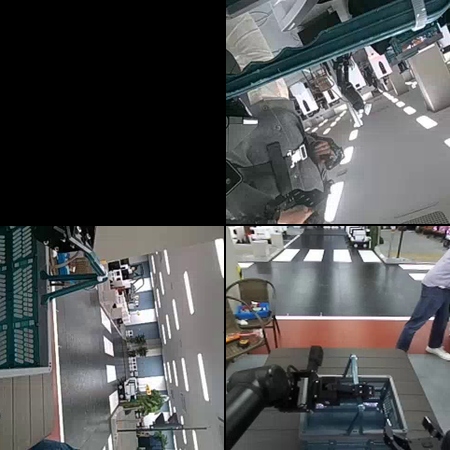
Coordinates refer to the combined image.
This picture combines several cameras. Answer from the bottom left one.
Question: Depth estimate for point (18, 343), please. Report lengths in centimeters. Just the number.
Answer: 40.0

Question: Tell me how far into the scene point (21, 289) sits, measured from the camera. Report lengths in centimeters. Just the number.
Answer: 41.0

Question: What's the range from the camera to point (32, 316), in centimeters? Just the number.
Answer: 39.5

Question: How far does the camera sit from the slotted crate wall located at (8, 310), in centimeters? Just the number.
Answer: 41.4

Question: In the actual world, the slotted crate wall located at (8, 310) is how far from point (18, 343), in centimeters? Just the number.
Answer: 7.6

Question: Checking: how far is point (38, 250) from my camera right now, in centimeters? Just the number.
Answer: 40.8

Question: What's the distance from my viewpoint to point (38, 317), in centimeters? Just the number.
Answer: 39.0

